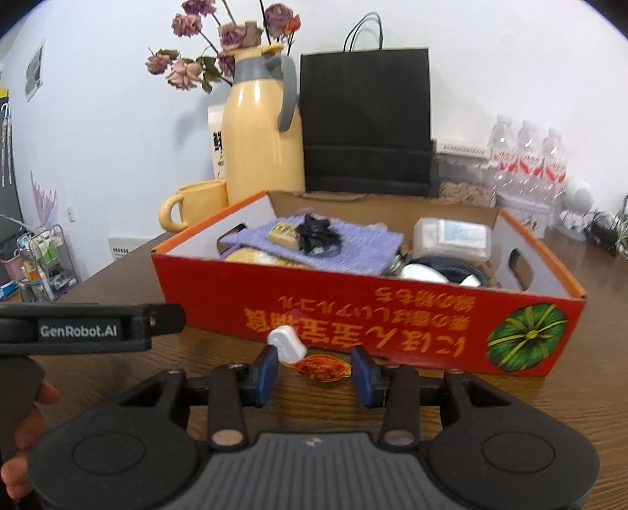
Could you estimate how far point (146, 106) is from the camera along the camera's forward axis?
70.6 cm

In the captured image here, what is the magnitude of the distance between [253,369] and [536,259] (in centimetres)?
25.4

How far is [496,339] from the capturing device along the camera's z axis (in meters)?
0.160

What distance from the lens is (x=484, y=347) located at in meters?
0.165

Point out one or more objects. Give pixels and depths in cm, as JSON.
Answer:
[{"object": "purple cloth", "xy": [353, 243], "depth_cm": 25.4}, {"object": "red cardboard box", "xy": [220, 290], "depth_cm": 20.5}, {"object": "white container", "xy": [451, 237], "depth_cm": 28.3}, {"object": "small yellow case", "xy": [283, 235], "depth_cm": 26.0}]

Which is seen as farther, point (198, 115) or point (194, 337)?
point (198, 115)

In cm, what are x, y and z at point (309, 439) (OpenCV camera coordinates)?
(-0.1, 3.3, 5.5)

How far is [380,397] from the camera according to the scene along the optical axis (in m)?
0.089

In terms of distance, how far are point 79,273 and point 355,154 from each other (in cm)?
169.5

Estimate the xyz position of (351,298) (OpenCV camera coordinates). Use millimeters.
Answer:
(22, 9, 176)

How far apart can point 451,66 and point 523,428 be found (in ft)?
2.211

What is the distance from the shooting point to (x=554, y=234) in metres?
0.455

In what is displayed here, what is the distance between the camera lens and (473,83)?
1.450ft

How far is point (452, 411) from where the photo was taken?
69 millimetres

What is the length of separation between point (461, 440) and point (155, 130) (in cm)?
101.9

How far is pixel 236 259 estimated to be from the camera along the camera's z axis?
0.221 meters

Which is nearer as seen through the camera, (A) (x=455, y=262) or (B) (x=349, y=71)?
(A) (x=455, y=262)
